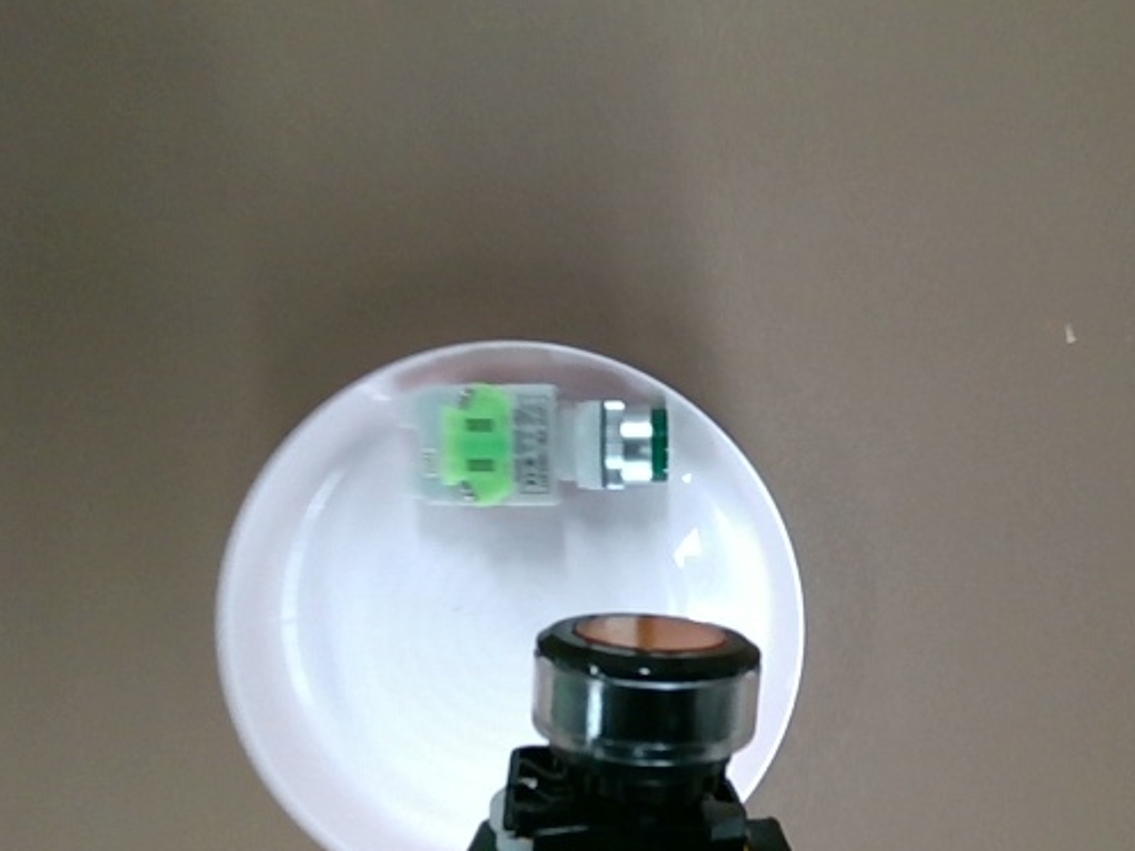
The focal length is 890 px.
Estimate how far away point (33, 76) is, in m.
0.277
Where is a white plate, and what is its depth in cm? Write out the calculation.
Position in the image: (381, 616)
Endpoints: (228, 694), (774, 509)
Apparent span = sqrt((774 - 228)**2 + (694 - 509)**2) = 576 px
Physical span ~ 18.6 cm
Depth = focal length * physical span / apparent span = 890 * 18.6 / 576 = 28.7 cm
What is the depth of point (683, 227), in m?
0.292
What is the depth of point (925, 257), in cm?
29.7
